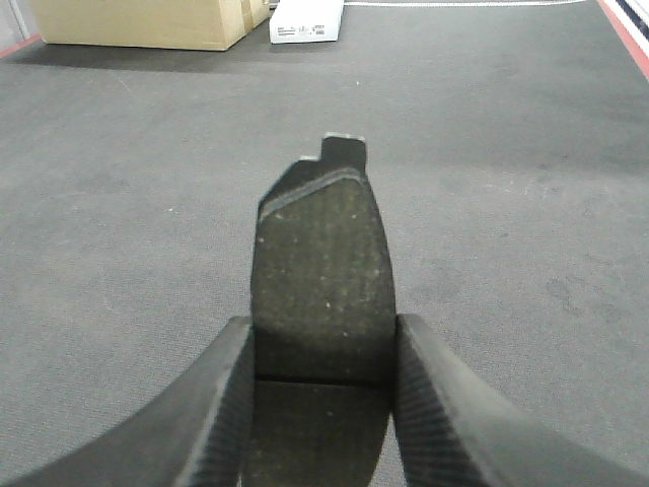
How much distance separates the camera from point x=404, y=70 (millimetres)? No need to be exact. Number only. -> 893
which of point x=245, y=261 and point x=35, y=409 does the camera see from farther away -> point x=245, y=261
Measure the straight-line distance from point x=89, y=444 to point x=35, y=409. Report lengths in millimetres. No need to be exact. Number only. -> 393
